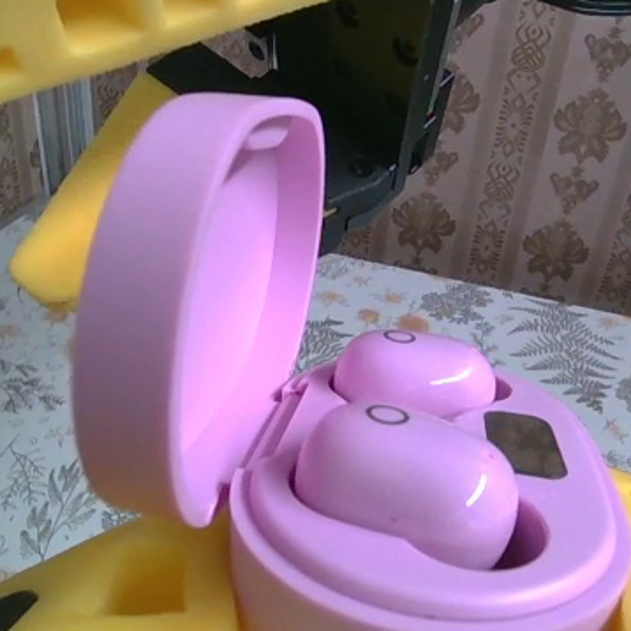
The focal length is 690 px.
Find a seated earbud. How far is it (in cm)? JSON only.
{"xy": [381, 467], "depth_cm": 5.9}
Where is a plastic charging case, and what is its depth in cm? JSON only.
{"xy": [432, 617], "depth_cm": 5.1}
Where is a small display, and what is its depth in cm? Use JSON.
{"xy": [526, 441], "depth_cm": 7.6}
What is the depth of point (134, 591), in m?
0.07
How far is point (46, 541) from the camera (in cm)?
37.1
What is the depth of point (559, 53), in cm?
62.4
